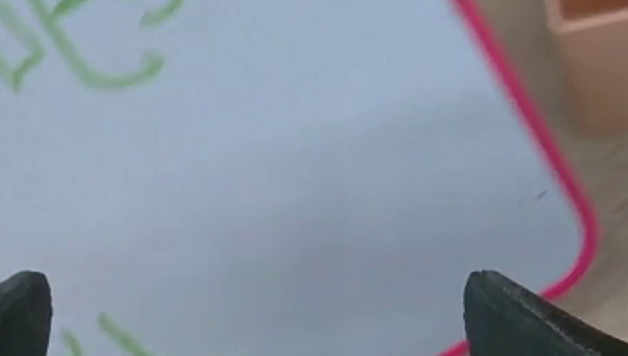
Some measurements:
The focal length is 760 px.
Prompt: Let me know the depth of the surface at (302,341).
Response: 289 millimeters.

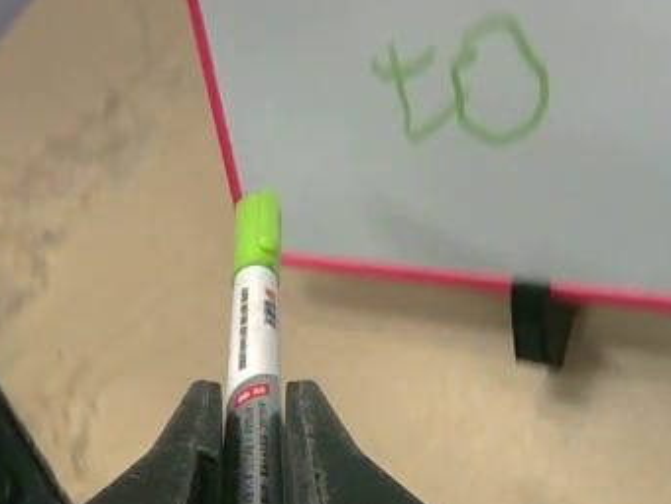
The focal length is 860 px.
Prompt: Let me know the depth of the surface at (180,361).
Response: 414 millimeters.

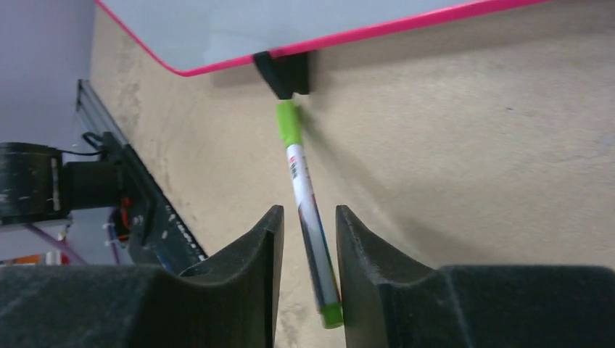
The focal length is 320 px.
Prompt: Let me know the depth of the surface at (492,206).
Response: 138 millimeters.

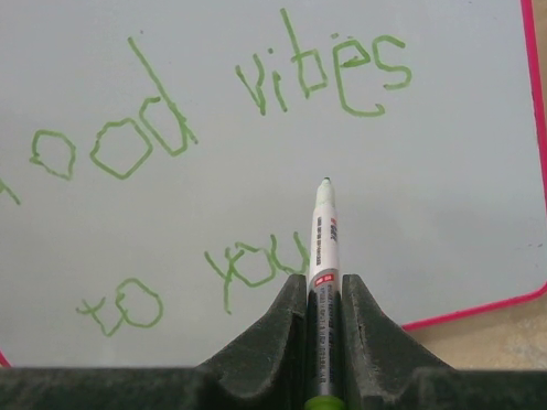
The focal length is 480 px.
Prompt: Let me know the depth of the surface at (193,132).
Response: 305 millimeters.

